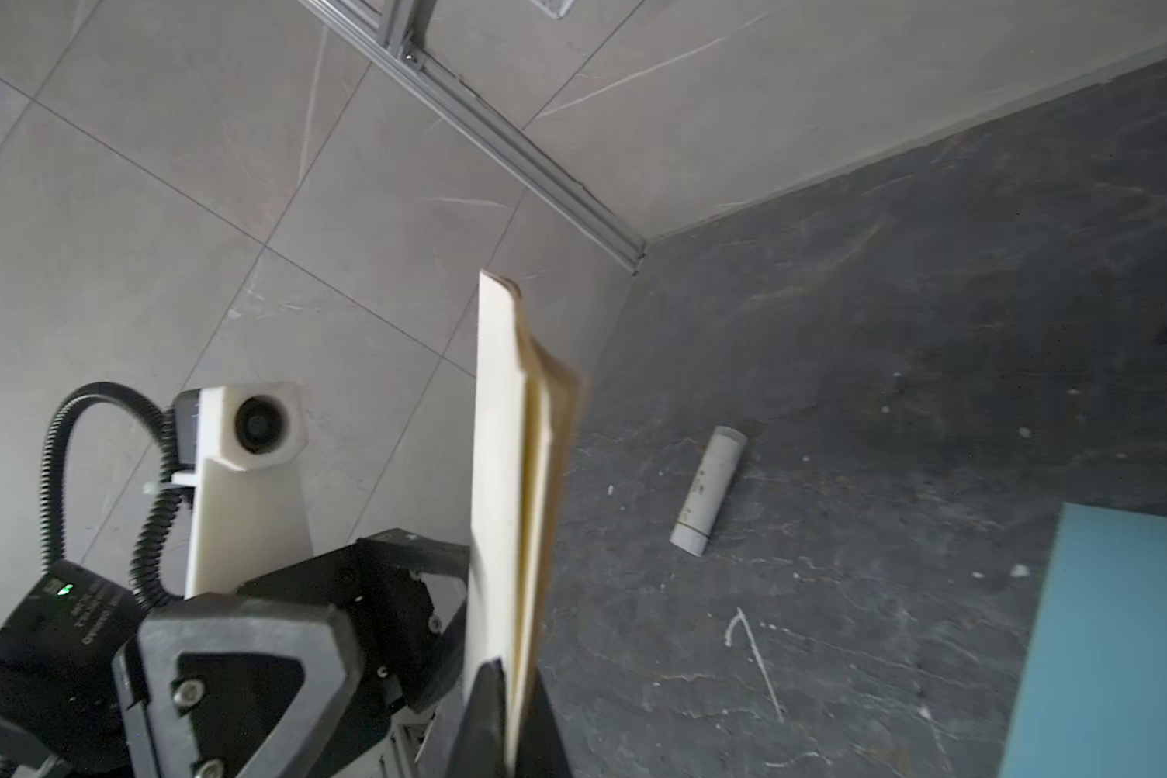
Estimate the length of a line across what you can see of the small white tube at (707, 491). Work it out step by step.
Actual size ≈ 9.8 cm
Endpoints: (684, 550), (733, 428)
Size in the image = √((733 - 684)² + (550 - 428)²) = 131 px
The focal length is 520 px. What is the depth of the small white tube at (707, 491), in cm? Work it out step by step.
Distance = focal length · actual size / size in the image = 520 · 9.8 / 131 = 38.9 cm
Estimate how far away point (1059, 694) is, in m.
0.220
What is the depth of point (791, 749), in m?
0.295
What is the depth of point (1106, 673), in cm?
21.2
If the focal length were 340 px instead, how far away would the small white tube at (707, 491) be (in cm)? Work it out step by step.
Distance = focal length · actual size / size in the image = 340 · 9.8 / 131 = 25.4 cm
